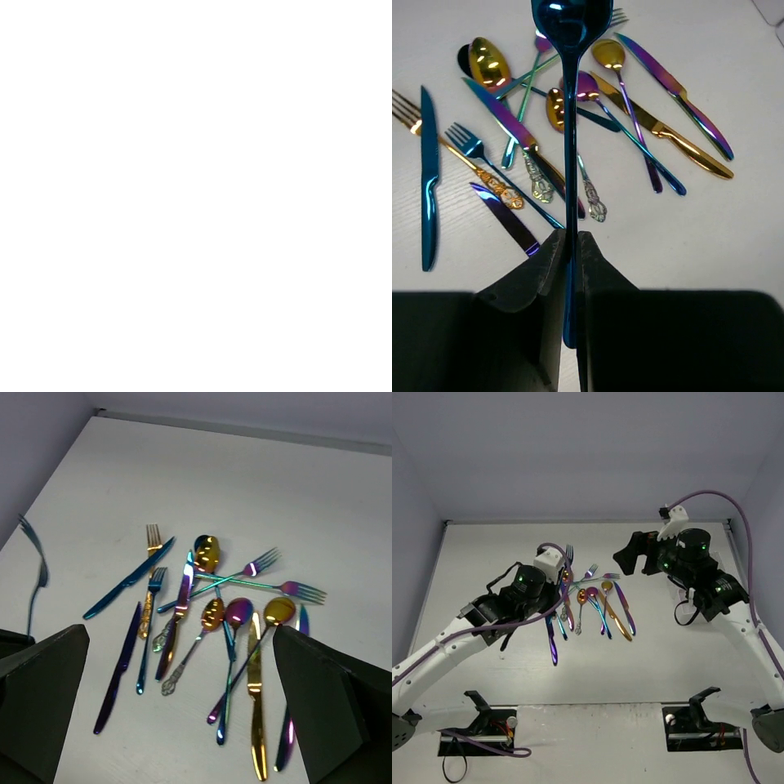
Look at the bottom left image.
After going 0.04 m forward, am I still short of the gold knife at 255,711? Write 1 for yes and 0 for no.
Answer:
1
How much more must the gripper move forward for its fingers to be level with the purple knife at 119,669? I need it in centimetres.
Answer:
Approx. 15.2 cm.
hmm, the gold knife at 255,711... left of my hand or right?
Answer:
Right.
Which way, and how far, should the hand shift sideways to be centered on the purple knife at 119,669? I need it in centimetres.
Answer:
9.5 cm left.
